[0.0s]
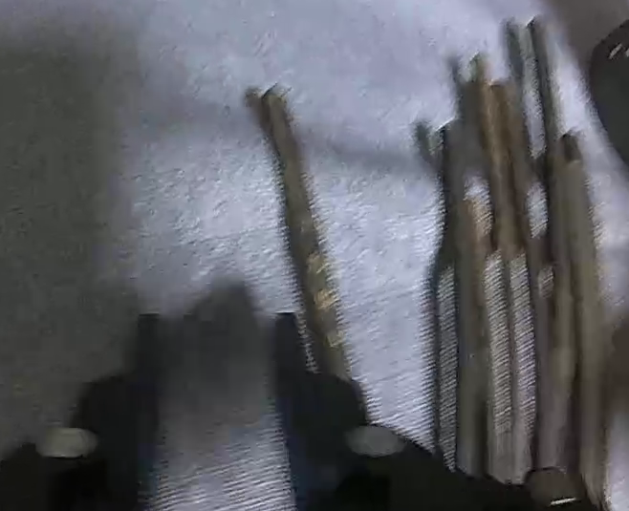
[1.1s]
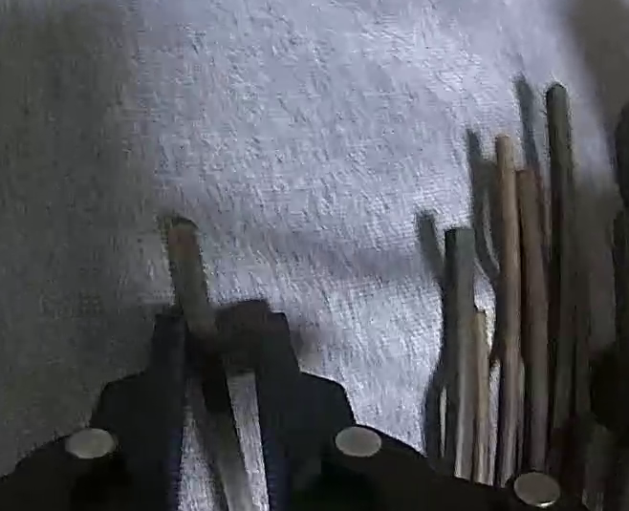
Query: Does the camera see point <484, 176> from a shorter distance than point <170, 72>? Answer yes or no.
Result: no
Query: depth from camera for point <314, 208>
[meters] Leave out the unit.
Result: 0.156
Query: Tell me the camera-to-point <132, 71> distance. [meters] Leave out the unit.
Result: 0.142
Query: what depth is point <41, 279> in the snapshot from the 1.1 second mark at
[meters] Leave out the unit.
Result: 0.125
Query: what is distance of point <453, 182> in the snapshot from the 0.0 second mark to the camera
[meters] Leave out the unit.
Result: 0.159
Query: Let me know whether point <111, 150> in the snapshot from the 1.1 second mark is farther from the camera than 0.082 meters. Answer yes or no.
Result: yes
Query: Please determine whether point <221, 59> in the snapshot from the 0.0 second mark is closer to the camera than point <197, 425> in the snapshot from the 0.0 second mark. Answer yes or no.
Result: no
